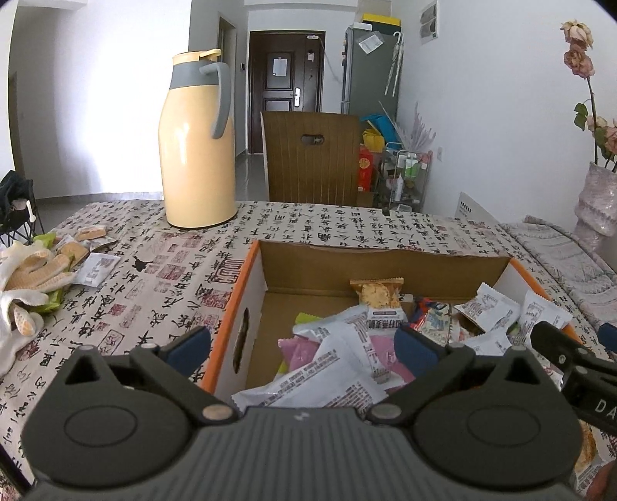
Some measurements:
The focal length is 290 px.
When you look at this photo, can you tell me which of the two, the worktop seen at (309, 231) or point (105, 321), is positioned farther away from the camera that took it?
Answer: worktop seen at (309, 231)
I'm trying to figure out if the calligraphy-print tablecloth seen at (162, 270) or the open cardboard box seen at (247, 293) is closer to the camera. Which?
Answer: open cardboard box
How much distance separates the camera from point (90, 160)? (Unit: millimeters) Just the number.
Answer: 2425
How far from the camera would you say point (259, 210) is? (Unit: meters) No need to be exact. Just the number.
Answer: 0.56
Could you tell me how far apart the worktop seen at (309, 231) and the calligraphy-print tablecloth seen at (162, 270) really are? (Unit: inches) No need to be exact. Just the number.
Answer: 10
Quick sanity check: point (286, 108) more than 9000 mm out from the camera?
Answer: No
